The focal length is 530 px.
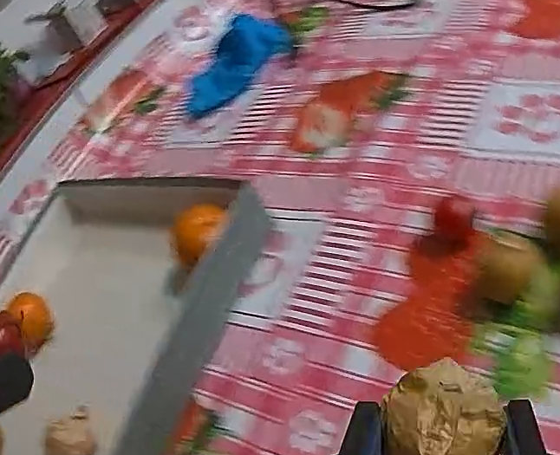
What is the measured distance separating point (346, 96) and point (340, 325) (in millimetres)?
176

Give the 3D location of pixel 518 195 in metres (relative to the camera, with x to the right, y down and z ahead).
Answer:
(0.111, -0.016, 0.233)

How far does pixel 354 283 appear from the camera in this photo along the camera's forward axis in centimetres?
24.3

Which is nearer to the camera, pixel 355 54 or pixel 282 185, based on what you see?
pixel 282 185

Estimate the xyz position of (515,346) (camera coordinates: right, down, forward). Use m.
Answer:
(0.089, 0.046, 0.187)

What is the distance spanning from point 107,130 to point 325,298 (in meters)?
0.309

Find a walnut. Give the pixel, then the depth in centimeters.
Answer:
[442, 443], 9.8 centimeters

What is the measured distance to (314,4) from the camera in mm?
487

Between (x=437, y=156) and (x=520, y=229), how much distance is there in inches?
2.76

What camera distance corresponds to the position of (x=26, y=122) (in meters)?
1.592

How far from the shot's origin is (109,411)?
0.265 m

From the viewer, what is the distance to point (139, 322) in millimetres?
297

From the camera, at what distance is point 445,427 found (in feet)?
0.326

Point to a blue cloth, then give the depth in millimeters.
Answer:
[238,61], 432 millimeters

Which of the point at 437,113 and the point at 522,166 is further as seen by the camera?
the point at 437,113

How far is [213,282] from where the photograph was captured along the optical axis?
0.837 feet

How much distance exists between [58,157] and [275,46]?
0.207m

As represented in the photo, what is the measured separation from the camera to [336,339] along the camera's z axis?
22.9cm

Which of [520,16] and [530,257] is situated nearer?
[530,257]
